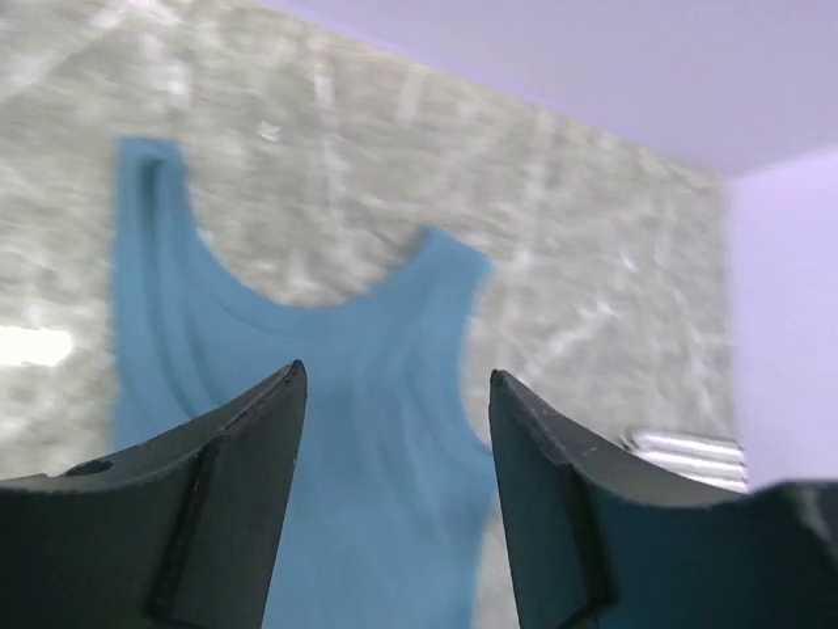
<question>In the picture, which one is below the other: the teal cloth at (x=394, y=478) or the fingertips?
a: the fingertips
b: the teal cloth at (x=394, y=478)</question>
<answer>b</answer>
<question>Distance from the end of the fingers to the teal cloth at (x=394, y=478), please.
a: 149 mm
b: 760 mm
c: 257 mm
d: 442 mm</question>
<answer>c</answer>
